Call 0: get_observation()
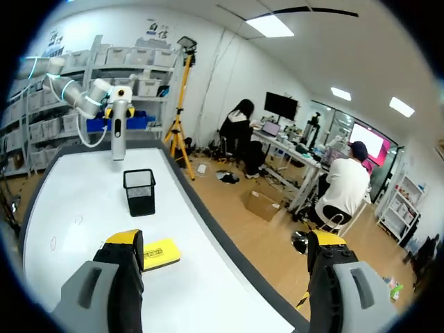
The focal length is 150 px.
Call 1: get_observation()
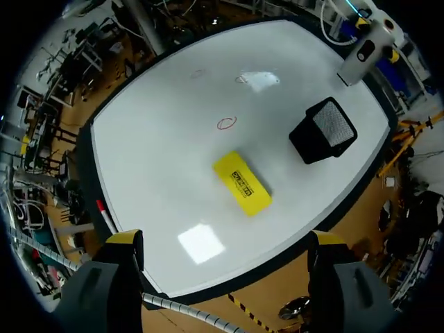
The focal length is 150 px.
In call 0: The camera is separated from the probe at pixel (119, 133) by 0.33 metres.
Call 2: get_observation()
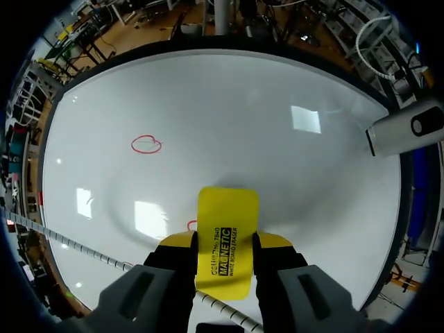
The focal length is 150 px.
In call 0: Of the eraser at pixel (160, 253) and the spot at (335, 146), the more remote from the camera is the spot at (335, 146).
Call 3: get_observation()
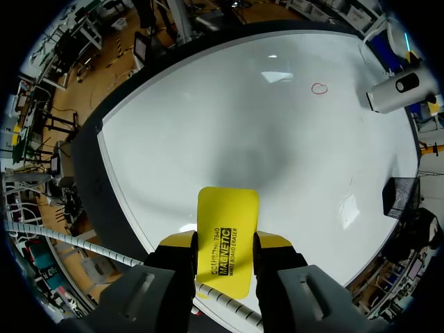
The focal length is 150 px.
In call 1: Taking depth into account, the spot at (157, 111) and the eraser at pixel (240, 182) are 0.25 metres apart.
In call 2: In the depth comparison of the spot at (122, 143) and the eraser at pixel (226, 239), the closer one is the eraser at pixel (226, 239).
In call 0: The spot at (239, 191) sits 1.98 metres from the camera.
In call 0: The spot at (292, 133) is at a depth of 1.87 metres.
